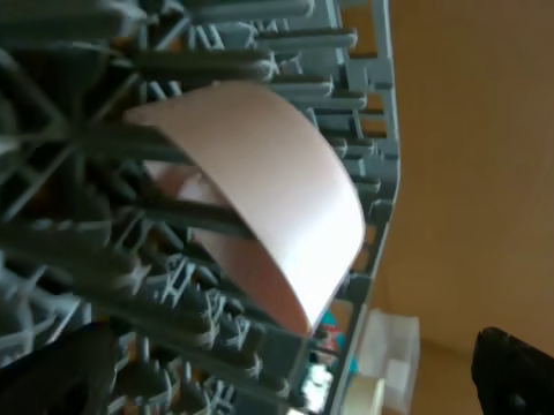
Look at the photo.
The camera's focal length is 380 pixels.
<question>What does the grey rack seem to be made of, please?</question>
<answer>It seems to be made of plastic.</answer>
<question>Which is nearer to us in this shot, the spot at x=271, y=214 or the spot at x=337, y=74?</question>
<answer>the spot at x=271, y=214</answer>
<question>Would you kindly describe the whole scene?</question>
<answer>A pale pink, curved object rests among the prongs of a grey rack. A plain brown surface is on the right, with some white items near the bottom. Dark shapes, likely gripper fingers, show at the lower left and right edges.</answer>
<question>Where along the depth axis is the spot at x=246, y=186, counting from the camera? Round it.</question>
<answer>12cm</answer>
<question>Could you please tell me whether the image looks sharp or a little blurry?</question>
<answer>A little blurry</answer>
